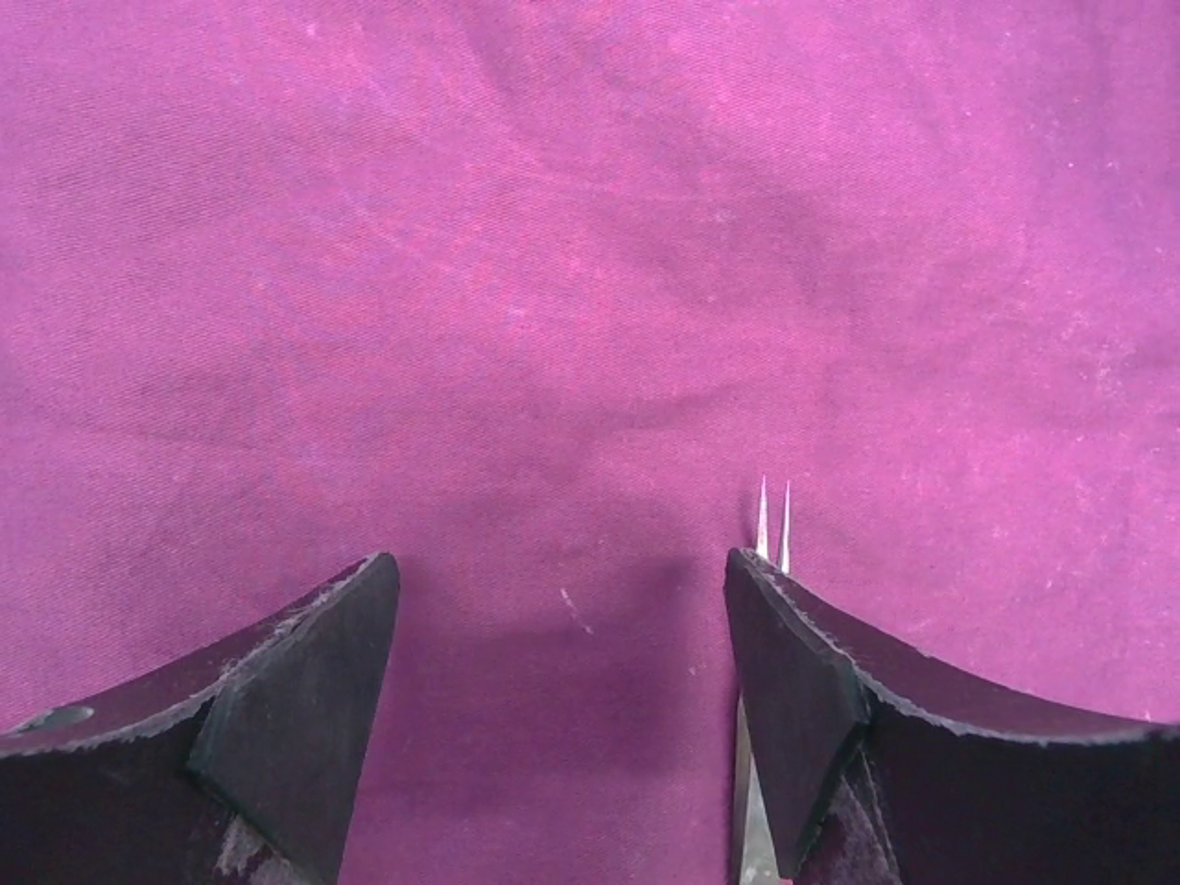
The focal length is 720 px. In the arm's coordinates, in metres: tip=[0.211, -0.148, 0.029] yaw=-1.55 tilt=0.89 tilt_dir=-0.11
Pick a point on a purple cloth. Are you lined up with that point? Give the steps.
Purple cloth: pixel (482, 290)
Spot straight below the gripper: (553, 558)
Gap right in the image ≈ -0.018 m
Gap up in the image ≈ 0.060 m
Image right, in the arm's axes = (cos(yaw), sin(yaw)) = (cos(-1.55), sin(-1.55)) = (0.021, -1.000)
Image up, in the arm's axes = (-sin(yaw), cos(yaw)) = (1.000, 0.021)
Move = gap right · image right + gap up · image up = -0.018 · (0.021, -1.000) + 0.060 · (1.000, 0.021) = (0.060, 0.019) m
New position = tip + move = (0.211, -0.148) + (0.060, 0.019) = (0.271, -0.129) m
Length of the move = √(0.060² + 0.019²) = 0.063 m
Lined up (within 0.02 m)? 0.063 ≥ 0.02, so no
